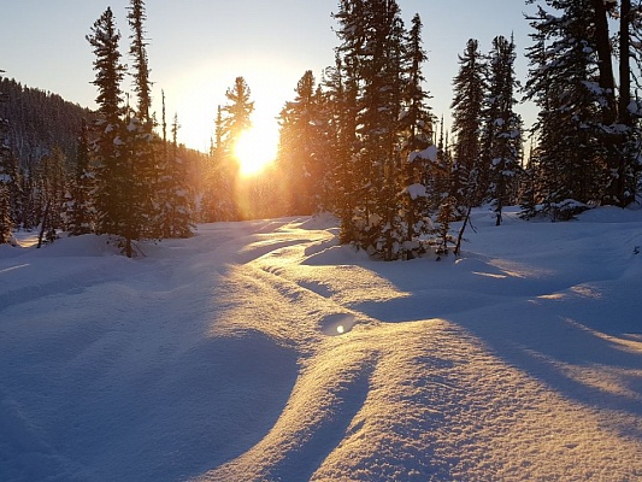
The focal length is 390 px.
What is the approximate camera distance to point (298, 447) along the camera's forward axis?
11.4ft

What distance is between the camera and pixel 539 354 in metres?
4.82

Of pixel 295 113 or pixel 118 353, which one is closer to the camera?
pixel 118 353

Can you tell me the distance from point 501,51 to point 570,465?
2927cm

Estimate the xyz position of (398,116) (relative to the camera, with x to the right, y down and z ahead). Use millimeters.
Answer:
(2878, -4677, 14592)

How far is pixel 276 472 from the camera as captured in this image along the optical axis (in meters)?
3.21

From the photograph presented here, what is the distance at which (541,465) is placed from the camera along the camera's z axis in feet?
9.40

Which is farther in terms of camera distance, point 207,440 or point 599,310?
point 599,310

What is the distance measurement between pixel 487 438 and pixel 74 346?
19.6 feet

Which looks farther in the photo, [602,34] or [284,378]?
[602,34]

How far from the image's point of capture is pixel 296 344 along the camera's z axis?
632cm

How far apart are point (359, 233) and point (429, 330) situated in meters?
9.33

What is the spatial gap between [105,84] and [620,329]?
851 inches

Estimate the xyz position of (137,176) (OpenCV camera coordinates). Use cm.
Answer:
(-848, -298, 1767)

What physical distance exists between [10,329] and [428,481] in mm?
7050

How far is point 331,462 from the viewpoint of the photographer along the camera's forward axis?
3.19 m

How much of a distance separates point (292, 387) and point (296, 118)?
37.6 meters

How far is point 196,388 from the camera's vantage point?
4.75m

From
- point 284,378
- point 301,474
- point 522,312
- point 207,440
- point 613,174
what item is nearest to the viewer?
point 301,474

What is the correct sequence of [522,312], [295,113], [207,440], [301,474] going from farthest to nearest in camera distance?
1. [295,113]
2. [522,312]
3. [207,440]
4. [301,474]

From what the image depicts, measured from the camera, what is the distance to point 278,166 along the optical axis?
47281 millimetres

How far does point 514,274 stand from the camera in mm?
8810

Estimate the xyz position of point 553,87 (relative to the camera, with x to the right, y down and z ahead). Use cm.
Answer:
(1045, -692, 1771)
